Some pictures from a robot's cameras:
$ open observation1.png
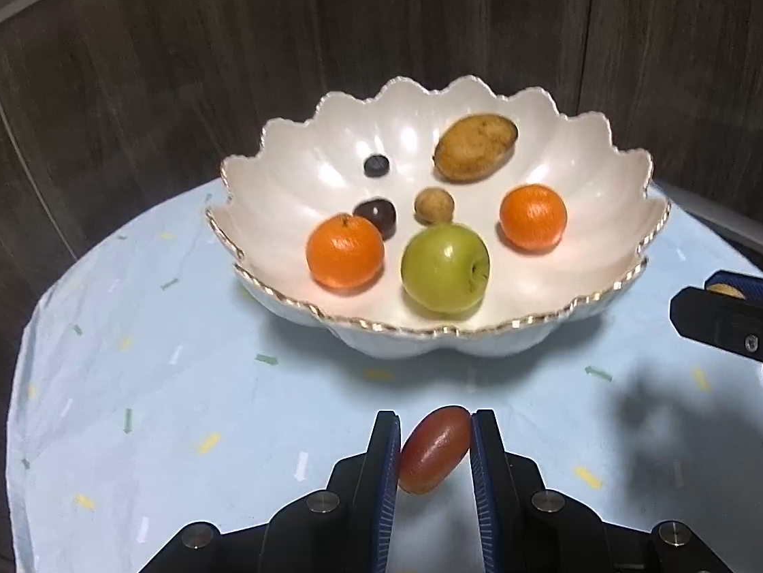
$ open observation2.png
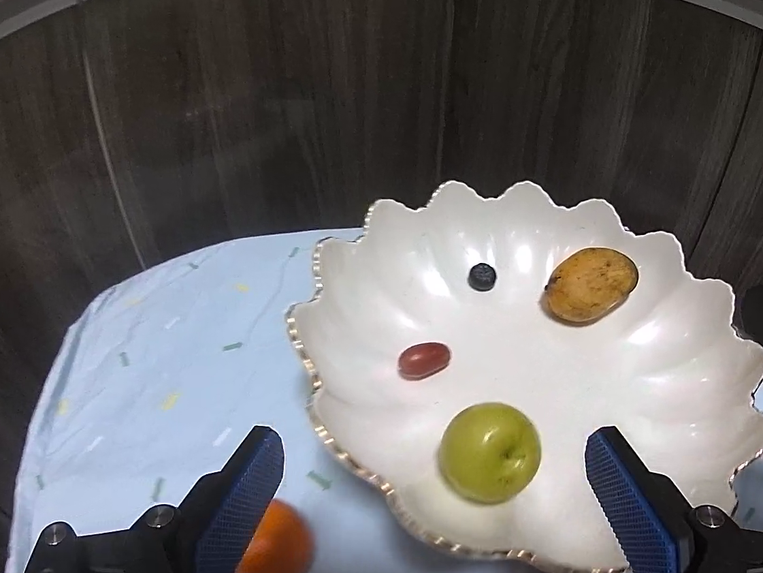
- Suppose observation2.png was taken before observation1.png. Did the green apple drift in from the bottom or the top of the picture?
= the bottom
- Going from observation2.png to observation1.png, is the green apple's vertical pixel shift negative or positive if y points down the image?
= negative
